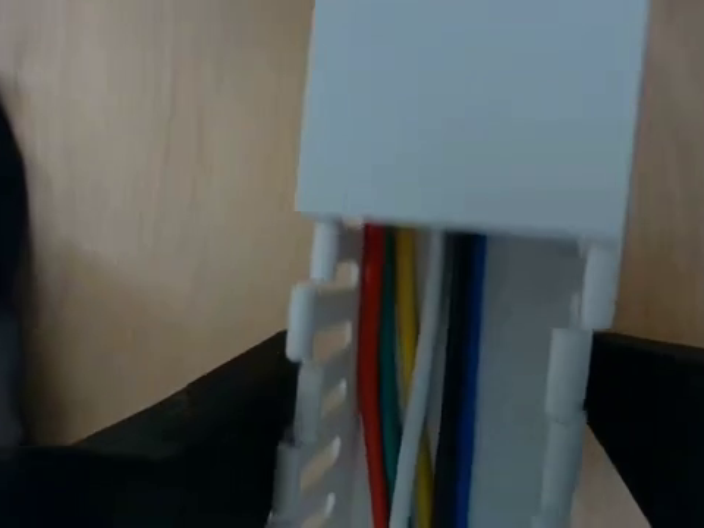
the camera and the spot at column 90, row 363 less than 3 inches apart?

No

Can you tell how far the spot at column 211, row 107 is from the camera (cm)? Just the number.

15

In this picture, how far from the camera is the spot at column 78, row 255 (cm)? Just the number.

17

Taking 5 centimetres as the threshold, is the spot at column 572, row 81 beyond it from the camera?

Yes

